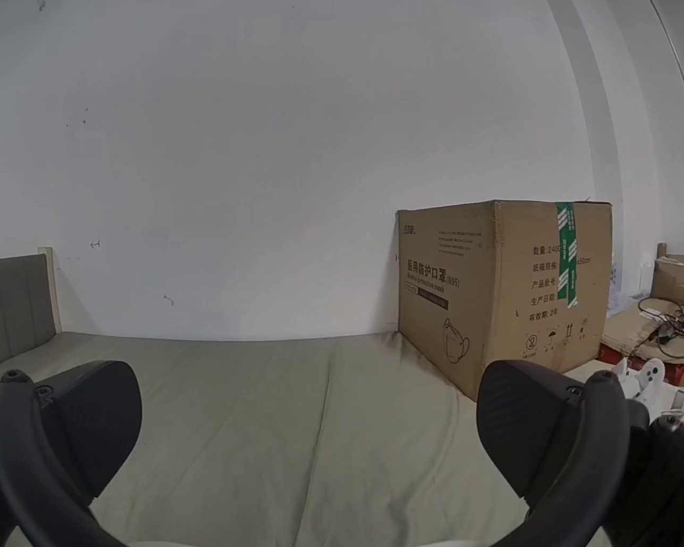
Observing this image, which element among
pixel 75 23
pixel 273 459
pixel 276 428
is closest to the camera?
pixel 273 459

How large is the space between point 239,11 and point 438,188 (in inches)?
46.85

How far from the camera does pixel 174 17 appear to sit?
85.9 cm

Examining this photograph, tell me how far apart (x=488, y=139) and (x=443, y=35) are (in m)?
0.566

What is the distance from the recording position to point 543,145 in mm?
1308

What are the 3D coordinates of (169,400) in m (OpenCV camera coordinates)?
(-0.427, 0.347, 0.661)

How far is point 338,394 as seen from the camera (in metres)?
0.769

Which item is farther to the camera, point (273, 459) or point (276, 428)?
point (276, 428)

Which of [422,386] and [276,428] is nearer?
[276,428]

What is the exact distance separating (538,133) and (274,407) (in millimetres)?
1706

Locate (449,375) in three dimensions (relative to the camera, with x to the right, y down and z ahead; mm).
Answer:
(315, 302, 836)

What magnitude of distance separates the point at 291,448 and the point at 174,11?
1.671 meters

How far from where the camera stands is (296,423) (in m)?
0.637

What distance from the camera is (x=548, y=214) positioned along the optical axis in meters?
0.650

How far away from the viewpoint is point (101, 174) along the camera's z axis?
924 mm

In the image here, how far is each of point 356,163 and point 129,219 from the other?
37.21 inches

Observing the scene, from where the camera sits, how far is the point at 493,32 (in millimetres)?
1155

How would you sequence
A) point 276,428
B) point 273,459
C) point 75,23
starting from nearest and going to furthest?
point 273,459 < point 276,428 < point 75,23

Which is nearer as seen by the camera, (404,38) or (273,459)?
(273,459)

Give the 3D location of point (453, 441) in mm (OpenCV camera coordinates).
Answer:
(236, 354, 555)

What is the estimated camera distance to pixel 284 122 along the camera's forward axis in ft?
3.467

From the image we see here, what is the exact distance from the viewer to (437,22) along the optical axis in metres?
1.095

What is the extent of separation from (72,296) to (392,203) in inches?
57.11
